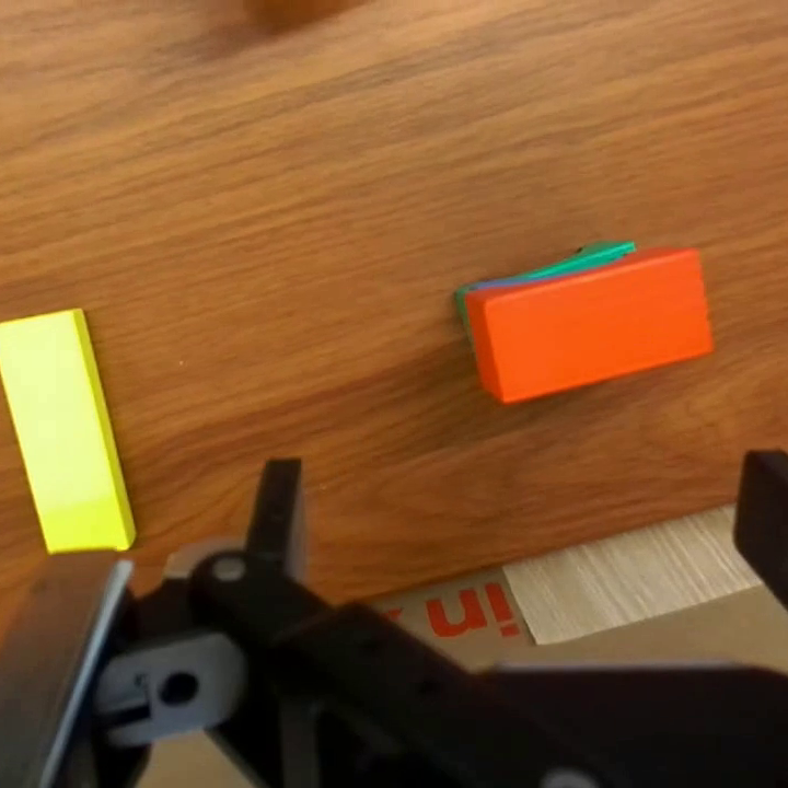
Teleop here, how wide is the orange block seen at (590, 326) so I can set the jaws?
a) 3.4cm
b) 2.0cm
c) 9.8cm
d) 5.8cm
a
